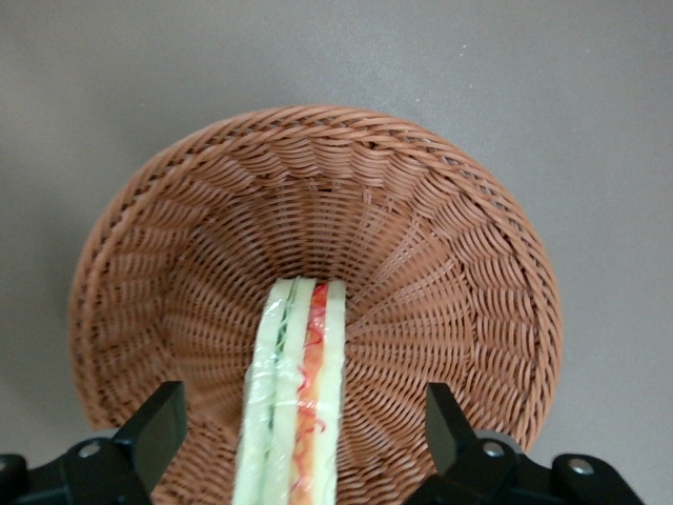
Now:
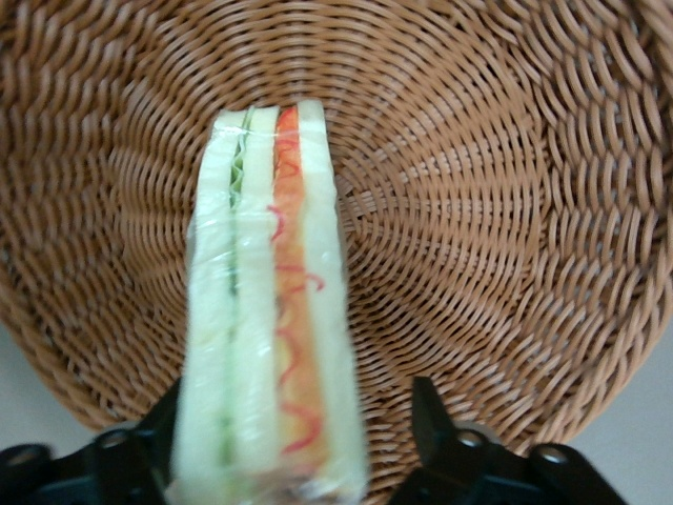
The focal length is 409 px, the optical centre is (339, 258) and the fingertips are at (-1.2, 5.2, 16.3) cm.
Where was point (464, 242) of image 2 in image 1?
[421, 346]
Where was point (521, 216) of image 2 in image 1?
[456, 323]
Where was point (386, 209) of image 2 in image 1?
[370, 332]
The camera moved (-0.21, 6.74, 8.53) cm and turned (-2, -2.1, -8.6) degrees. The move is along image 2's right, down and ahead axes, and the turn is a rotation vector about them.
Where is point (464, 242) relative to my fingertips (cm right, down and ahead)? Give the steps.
In image 1: (421, 346)
Lens distortion: small
Without the rotation = (421, 346) rotated by (2, 2.1, 8.6) degrees = (423, 344)
Parallax in y = 344 - 242 = 102 px
Pixels from centre = 344 - 258 = 86 px
Depth = (focal length * move down - pixels from centre * move ahead) / parallax = (409 * 6.74 - 86 * 8.53) / 102 = (2756.66 - 733.58) / 102 = 2023.08 / 102 = 19.8 cm
Right of the camera = (x - centre x) * depth / focal length = (464 - 339) * 19.8 / 409 = 6.1 cm
Down from the camera = (y - centre y) * depth / focal length = (242 - 258) * 19.8 / 409 = -0.8 cm
Offset = (right, down, depth) - fingertips = (6.1, -0.8, 19.8) - (-1.2, 5.2, 16.3) = (7.3, -6.0, 3.5) cm
Between the fingers? no
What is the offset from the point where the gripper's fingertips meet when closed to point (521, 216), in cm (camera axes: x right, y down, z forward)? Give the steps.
In image 1: (456, 323)
Lens distortion: small
Without the rotation = (456, 323) rotated by (2, 2.1, 8.6) degrees = (462, 327)
Parallax in y = 327 - 216 = 111 px
Pixels from centre = 327 - 258 = 69 px
Depth = (focal length * move down - pixels from centre * move ahead) / parallax = (409 * 6.74 - 69 * 8.53) / 111 = (2756.66 - 588.57) / 111 = 2168.09 / 111 = 19.5 cm
Right of the camera = (x - centre x) * depth / focal length = (521 - 339) * 19.5 / 409 = 8.7 cm
Down from the camera = (y - centre y) * depth / focal length = (216 - 258) * 19.5 / 409 = -2.0 cm
Offset = (right, down, depth) - fingertips = (8.7, -2.0, 19.5) - (-1.2, 5.2, 16.3) = (9.9, -7.2, 3.2) cm
Between the fingers? no
